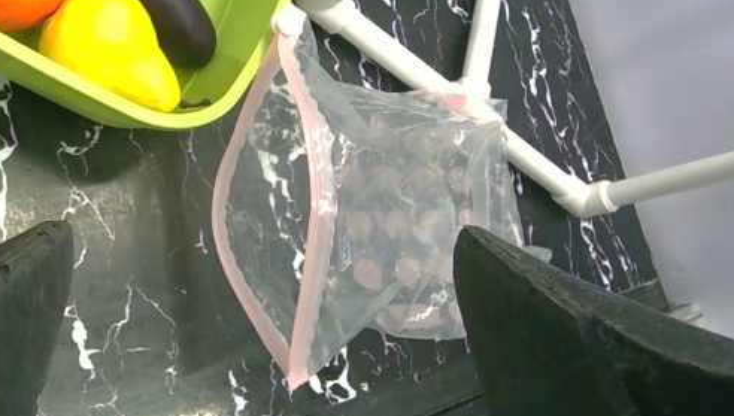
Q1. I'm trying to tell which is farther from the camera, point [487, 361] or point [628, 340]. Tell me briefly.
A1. Point [487, 361] lies farther out.

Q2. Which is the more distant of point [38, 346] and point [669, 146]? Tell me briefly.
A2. Point [669, 146] is the more distant one.

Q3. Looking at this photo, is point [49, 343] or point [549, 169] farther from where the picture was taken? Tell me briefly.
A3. Point [549, 169] is farther.

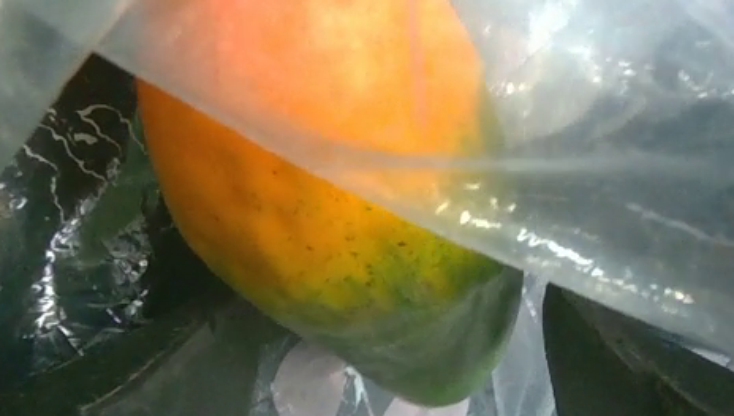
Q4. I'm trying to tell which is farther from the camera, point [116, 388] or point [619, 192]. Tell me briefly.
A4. Point [619, 192] lies farther out.

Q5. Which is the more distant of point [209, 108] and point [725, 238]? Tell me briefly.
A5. Point [725, 238] is the more distant one.

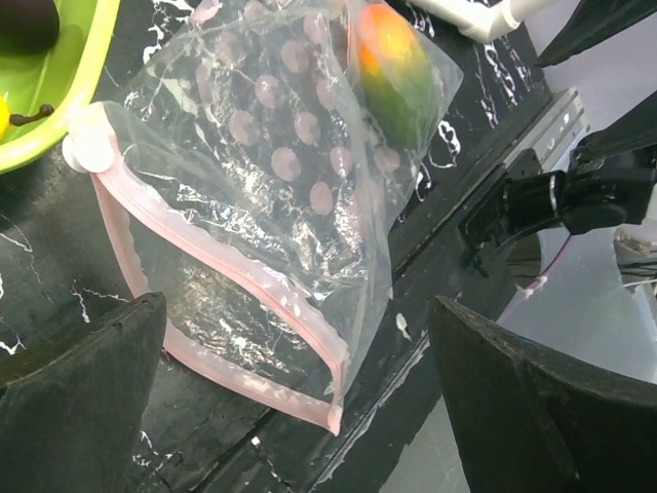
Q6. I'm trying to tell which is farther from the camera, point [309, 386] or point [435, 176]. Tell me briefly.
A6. Point [435, 176] lies farther out.

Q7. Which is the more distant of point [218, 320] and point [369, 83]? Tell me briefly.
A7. Point [369, 83] is the more distant one.

